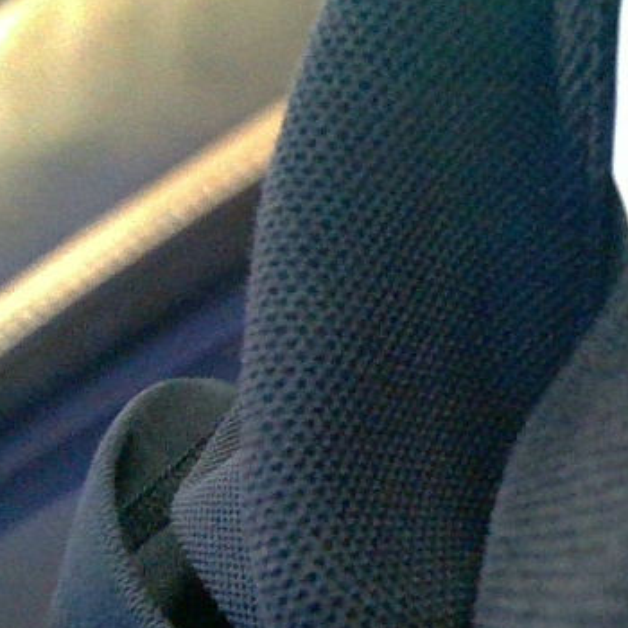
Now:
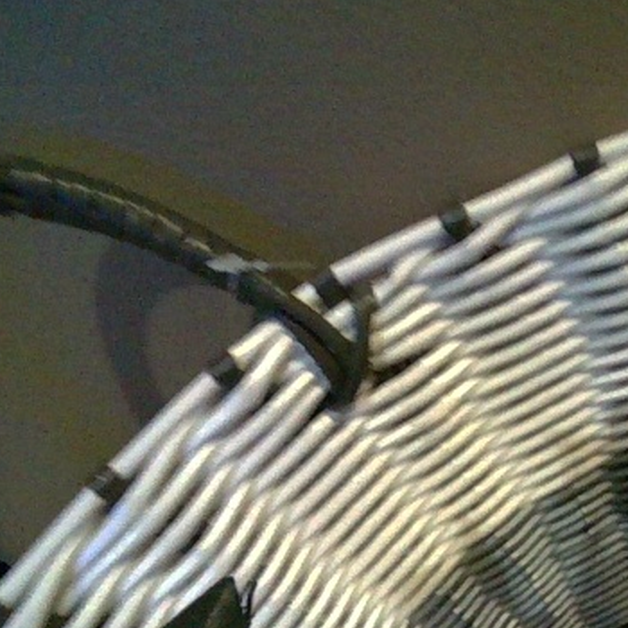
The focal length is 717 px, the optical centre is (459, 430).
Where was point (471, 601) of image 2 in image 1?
out of view
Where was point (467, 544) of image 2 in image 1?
out of view
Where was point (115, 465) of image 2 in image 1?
out of view
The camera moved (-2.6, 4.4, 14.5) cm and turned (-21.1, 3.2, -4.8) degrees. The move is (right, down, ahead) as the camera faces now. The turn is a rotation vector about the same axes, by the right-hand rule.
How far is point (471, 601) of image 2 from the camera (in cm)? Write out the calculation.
Match in image 1: out of view, so can't triangulate
Depth by eye ≈ 27.0 cm
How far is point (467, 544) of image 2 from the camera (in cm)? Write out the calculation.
Match in image 1: out of view, so can't triangulate
Depth by eye ≈ 25.0 cm
